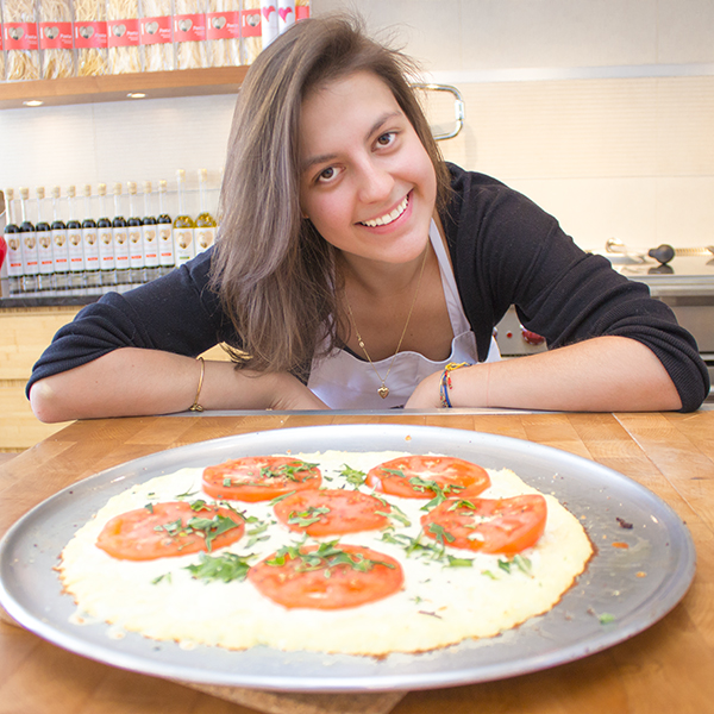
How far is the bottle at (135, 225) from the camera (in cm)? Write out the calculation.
Opposite edges: (132, 181), (137, 283)
True span ≈ 39.5 cm
Span in pixels = √((137 − 132)² + (283 − 181)²) = 102 px
Focal length ≈ 690 px
Depth = focal length × true span ÷ span in pixels = 690 × 39.5 ÷ 102 = 267.2 cm
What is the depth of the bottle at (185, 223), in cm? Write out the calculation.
Opposite edges: (184, 170), (183, 264)
True span ≈ 36.7 cm
Span in pixels = √((184 − 183)² + (264 − 170)²) = 94 px
Depth = focal length × true span ÷ span in pixels = 690 × 36.7 ÷ 94 = 269.4 cm
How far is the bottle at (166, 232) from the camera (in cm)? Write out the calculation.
Opposite edges: (162, 180), (167, 271)
True span ≈ 36.3 cm
Span in pixels = √((167 − 162)² + (271 − 180)²) = 91 px
Depth = focal length × true span ÷ span in pixels = 690 × 36.3 ÷ 91 = 275.2 cm
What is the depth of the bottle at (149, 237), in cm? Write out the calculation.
Opposite edges: (148, 181), (152, 280)
True span ≈ 38.6 cm
Span in pixels = √((152 − 148)² + (280 − 181)²) = 99 px
Depth = focal length × true span ÷ span in pixels = 690 × 38.6 ÷ 99 = 269.0 cm
